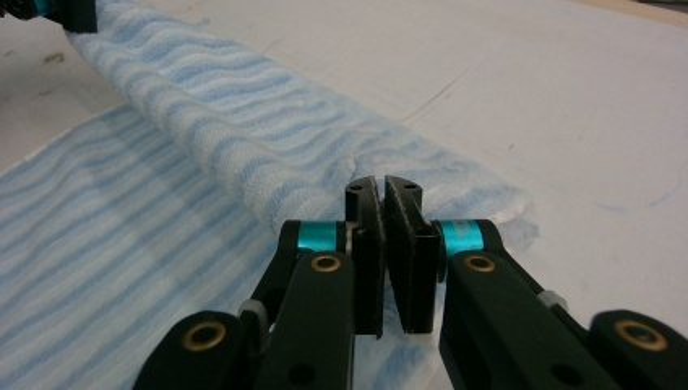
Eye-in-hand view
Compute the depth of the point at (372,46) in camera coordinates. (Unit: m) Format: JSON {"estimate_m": 0.275}
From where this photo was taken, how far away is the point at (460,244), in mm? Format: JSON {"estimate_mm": 80}
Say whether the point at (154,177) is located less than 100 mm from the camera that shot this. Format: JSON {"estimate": false}
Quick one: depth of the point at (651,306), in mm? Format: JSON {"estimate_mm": 143}
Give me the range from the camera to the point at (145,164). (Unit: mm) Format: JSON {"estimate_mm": 212}
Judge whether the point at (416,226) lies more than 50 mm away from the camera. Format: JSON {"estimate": true}
